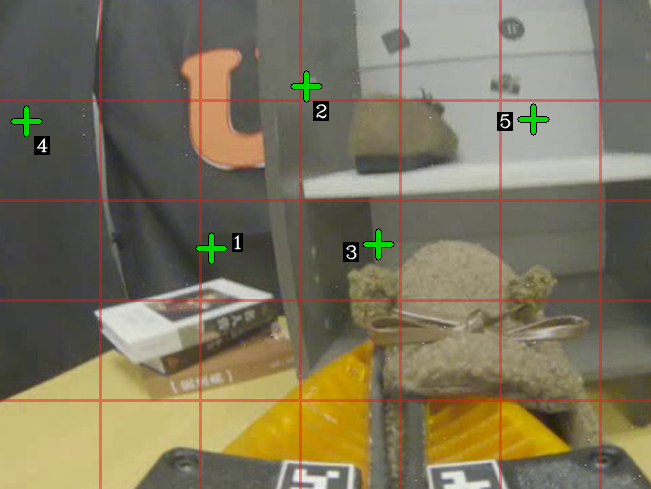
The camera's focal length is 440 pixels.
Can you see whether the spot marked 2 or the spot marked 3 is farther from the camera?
spot marked 3
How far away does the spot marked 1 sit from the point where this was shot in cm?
95.8
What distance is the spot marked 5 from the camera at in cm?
52.9
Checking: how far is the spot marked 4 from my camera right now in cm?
79.8
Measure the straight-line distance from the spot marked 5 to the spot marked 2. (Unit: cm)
32.7
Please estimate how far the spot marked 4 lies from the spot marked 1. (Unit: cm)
56.9
